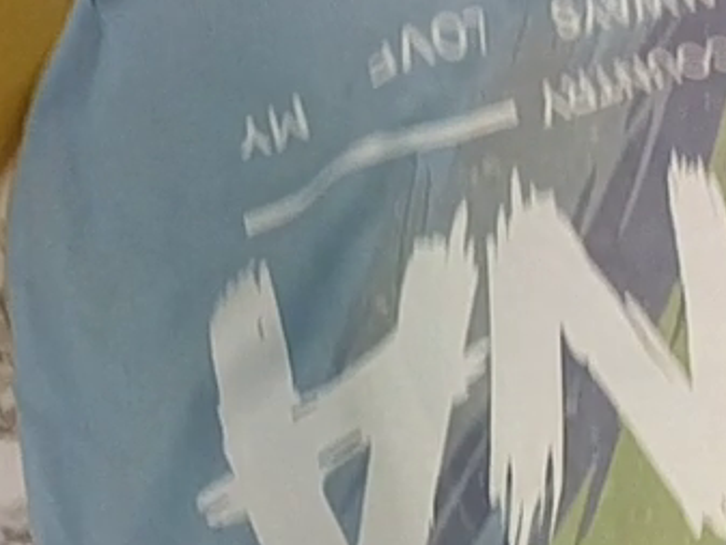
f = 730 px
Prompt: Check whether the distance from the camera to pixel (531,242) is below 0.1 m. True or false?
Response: False

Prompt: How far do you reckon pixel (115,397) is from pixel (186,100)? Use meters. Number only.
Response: 0.099

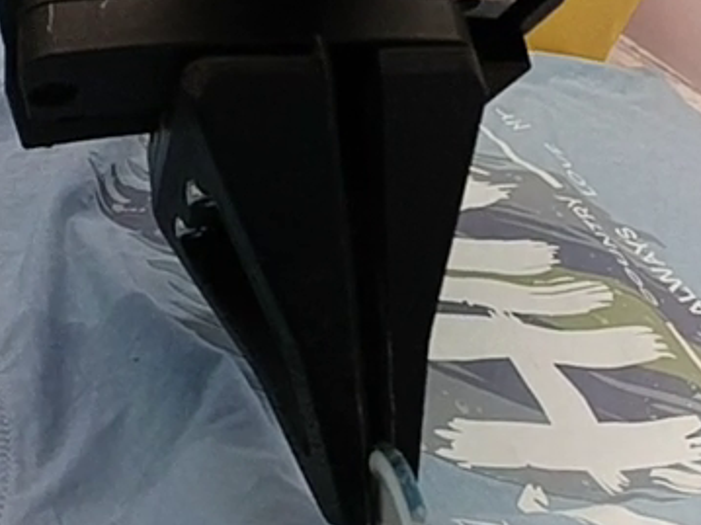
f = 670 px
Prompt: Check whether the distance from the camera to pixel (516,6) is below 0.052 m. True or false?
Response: False

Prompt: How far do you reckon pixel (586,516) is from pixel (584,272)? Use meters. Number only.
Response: 0.125

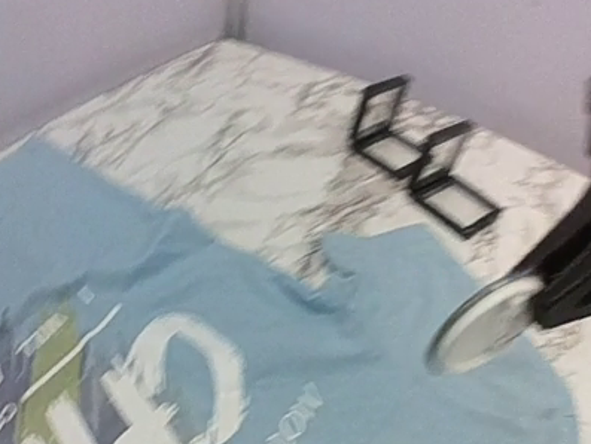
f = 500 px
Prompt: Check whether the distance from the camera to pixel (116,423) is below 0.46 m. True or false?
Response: True

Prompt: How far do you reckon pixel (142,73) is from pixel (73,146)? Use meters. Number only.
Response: 0.193

